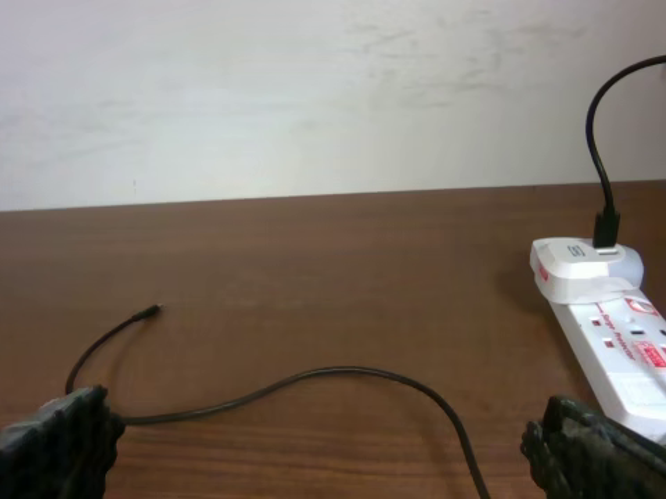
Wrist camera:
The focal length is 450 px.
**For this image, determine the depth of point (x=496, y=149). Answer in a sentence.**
The range from the camera to point (x=496, y=149) is 23.0 in.

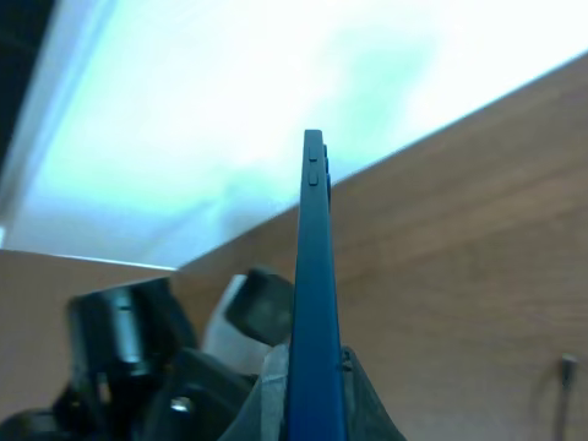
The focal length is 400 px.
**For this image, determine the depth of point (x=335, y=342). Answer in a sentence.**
The range from the camera to point (x=335, y=342) is 3.3 in.

